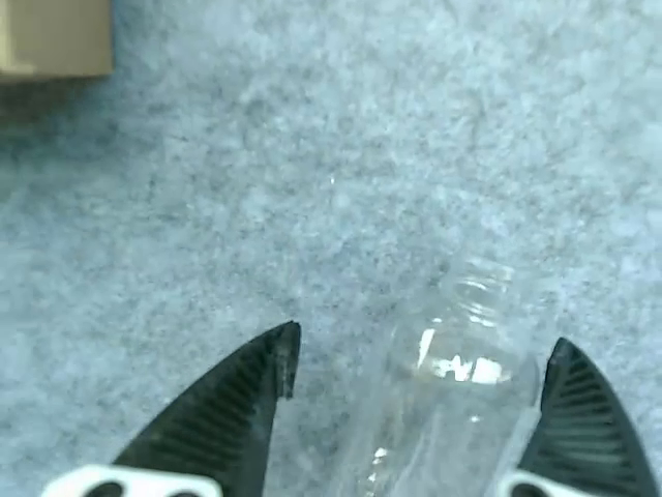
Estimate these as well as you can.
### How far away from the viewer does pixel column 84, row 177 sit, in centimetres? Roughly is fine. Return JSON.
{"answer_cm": 12}

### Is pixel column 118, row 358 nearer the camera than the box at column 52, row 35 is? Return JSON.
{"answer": false}

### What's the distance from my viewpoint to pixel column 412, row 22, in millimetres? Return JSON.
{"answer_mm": 109}

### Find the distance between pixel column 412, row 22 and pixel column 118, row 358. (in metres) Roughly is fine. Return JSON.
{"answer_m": 0.12}

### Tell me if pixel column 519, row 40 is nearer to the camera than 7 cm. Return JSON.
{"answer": false}

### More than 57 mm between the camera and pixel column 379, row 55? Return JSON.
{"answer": true}

